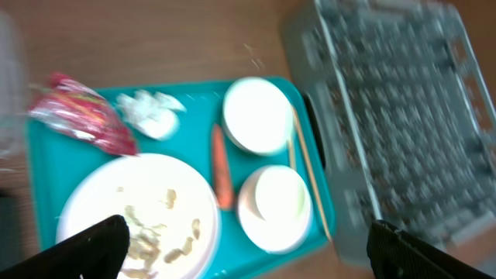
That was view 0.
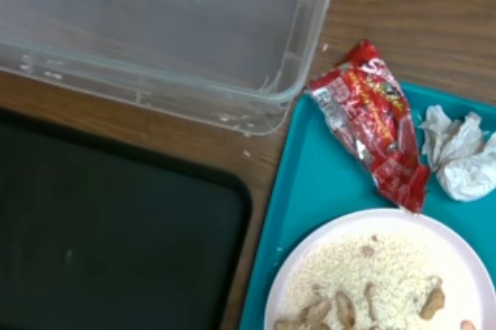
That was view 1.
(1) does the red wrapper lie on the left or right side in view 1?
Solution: Right
